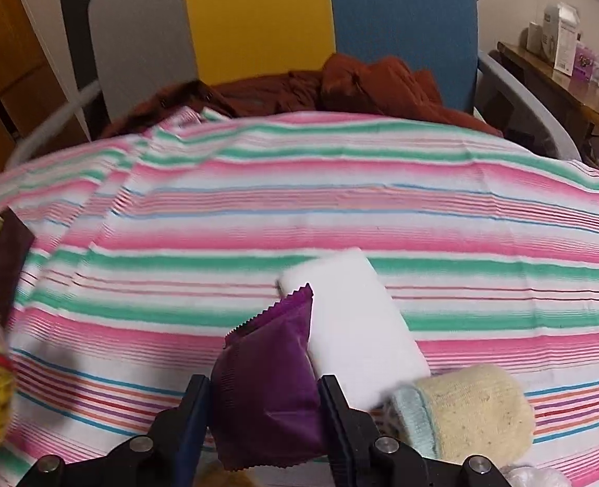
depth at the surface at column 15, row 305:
212mm
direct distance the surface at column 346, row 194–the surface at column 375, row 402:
169mm
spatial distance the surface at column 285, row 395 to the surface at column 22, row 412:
203mm
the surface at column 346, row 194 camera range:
262mm
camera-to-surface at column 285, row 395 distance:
95mm
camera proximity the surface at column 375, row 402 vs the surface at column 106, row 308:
the surface at column 375, row 402
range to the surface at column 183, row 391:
160mm
